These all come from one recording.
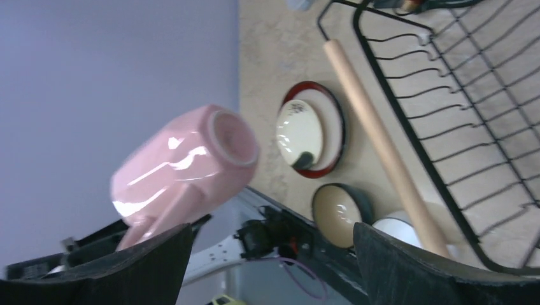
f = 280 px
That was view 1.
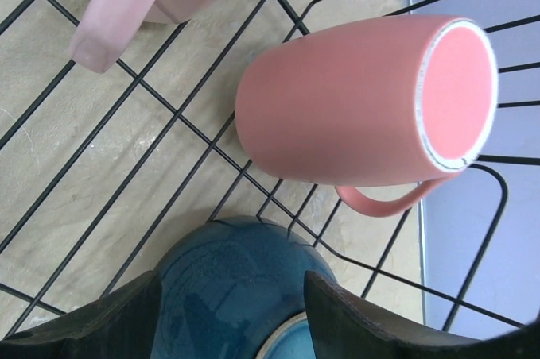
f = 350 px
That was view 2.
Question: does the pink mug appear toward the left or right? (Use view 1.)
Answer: left

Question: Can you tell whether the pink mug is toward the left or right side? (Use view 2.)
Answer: right

